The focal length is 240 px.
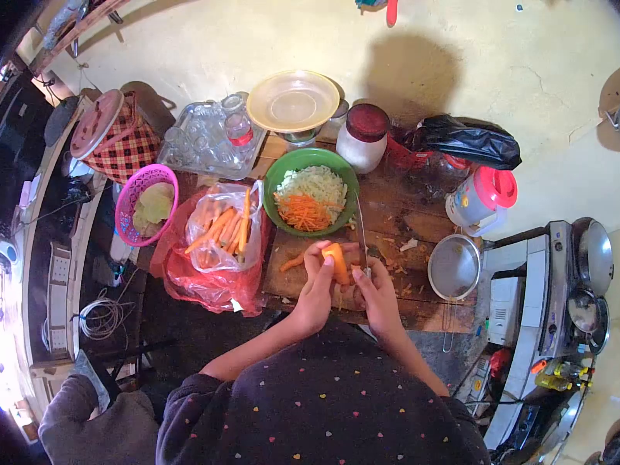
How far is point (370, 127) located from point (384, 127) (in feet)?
0.12

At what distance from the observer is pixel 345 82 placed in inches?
21.66

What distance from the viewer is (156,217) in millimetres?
569

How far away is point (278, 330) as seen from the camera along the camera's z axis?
33.1cm

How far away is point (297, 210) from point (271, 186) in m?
0.11

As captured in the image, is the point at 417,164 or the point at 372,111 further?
the point at 417,164

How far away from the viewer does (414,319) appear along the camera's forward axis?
579 millimetres

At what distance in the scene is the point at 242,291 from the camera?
577 millimetres

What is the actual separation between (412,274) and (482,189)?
29.8 centimetres

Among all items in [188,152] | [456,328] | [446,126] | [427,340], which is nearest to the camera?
[446,126]

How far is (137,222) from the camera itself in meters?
0.59

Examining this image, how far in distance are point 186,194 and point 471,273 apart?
90.3cm

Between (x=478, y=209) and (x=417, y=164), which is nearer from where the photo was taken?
(x=478, y=209)

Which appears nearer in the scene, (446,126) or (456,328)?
(446,126)

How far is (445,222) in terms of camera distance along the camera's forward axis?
620mm

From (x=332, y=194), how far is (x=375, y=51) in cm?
39.2

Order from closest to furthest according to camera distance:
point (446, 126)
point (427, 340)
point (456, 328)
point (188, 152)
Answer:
point (446, 126) → point (456, 328) → point (188, 152) → point (427, 340)

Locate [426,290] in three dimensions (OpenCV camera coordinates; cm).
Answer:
(32.7, 16.5, 59.9)

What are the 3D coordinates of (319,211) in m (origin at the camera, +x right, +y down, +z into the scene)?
(0.023, -0.053, 0.594)

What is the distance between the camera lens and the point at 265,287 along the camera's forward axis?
0.60m

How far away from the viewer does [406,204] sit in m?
0.65

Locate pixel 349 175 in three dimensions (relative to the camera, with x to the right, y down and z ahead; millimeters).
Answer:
(104, -149, 609)

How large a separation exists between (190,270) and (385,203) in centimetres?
60.1
